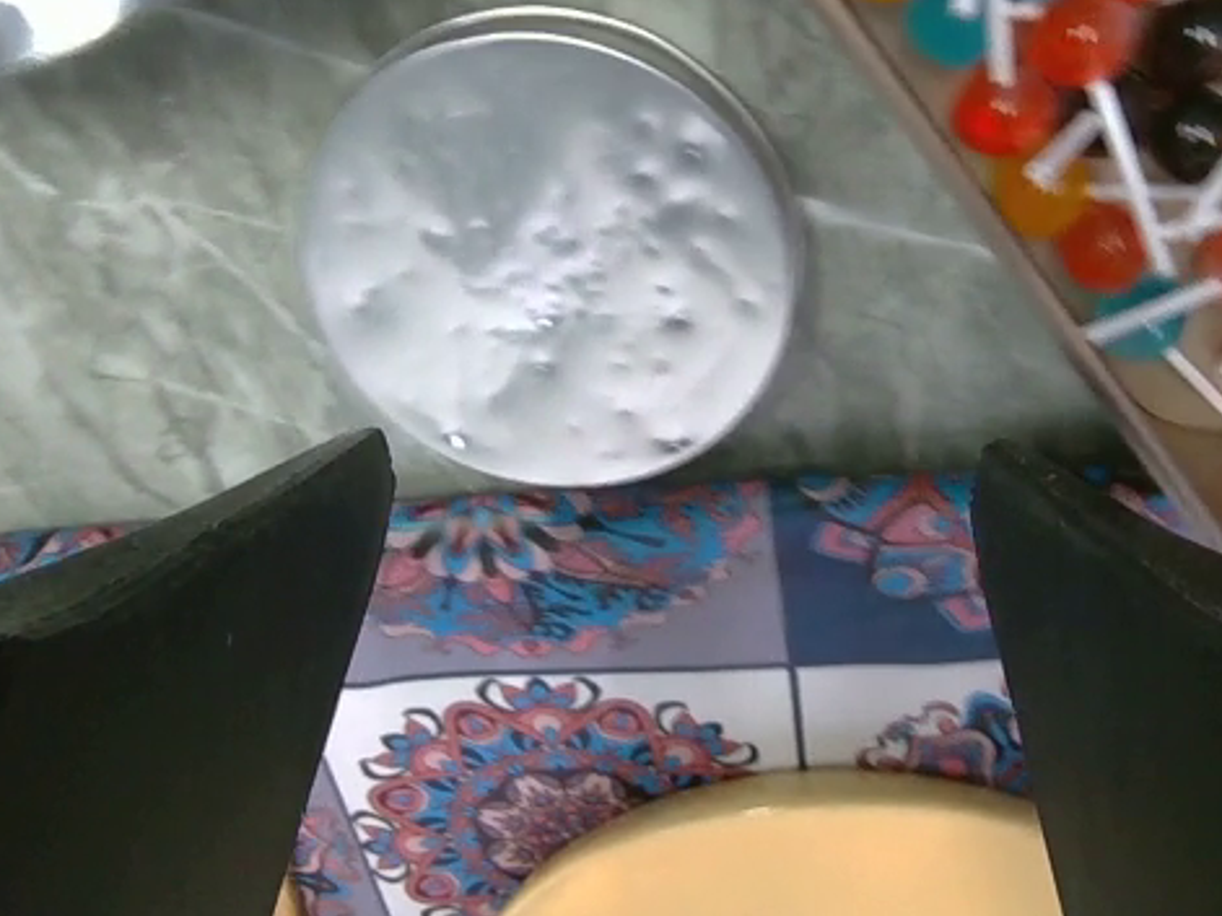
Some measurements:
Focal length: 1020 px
the embossed silver tin at [553, 247] span across:
8 cm
